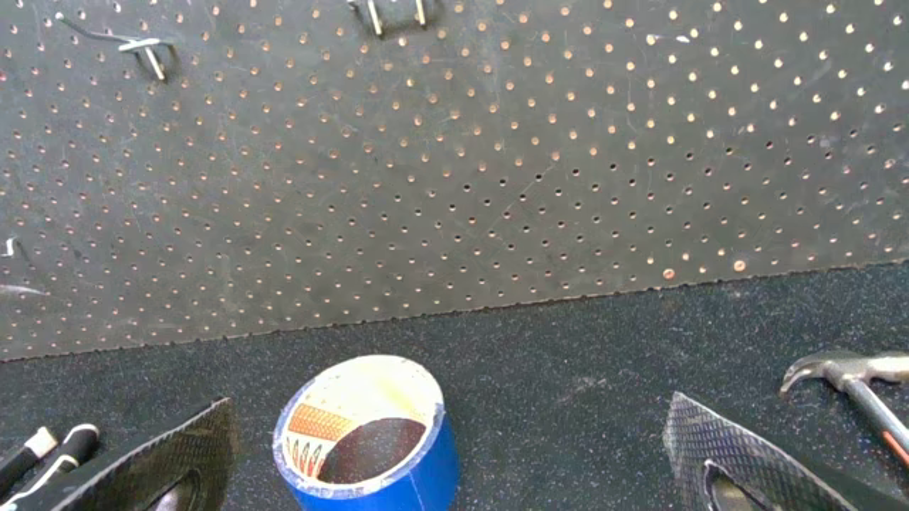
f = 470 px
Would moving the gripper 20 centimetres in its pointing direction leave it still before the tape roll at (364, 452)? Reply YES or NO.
NO
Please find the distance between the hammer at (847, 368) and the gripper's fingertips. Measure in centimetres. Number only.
27.1
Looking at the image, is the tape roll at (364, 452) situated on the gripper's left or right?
left
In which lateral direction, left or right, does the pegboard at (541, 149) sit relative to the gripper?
right
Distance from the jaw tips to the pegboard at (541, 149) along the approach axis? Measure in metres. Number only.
0.241
